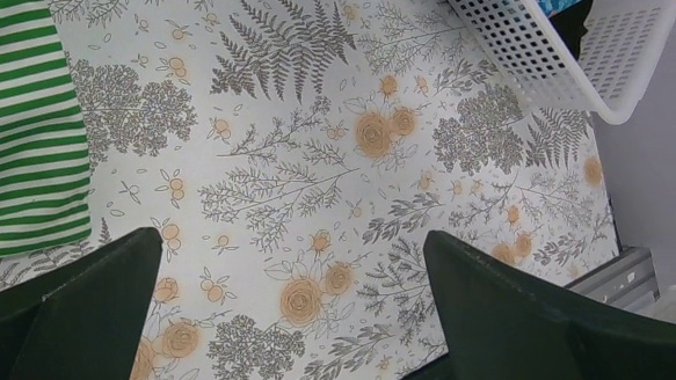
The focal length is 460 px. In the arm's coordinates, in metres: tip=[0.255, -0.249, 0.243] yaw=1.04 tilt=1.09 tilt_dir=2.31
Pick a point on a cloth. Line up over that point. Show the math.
Cloth: at (9, 134)
Spot straight below the gripper: (150, 243)
Error right in the picture ≈ -0.093 m
Error up in the picture ≈ 0.061 m
Picture right, in the arm's axes = (cos(yaw), sin(yaw)) = (cos(1.04), sin(1.04)) = (0.506, 0.862)
Picture up, in the arm's axes = (-sin(yaw), cos(yaw)) = (-0.862, 0.506)
Move = error right * picture right + error up * picture up = -0.093 * (0.506, 0.862) + 0.061 * (-0.862, 0.506) = (-0.100, -0.049) m
New position = tip + move = (0.255, -0.249) + (-0.100, -0.049) = (0.155, -0.298) m
Distance to move = sqrt((-0.100)^2 + (-0.049)^2) = 0.111 m
Lined up to begin with (within 0.02 m)? 0.111 >= 0.02, so no
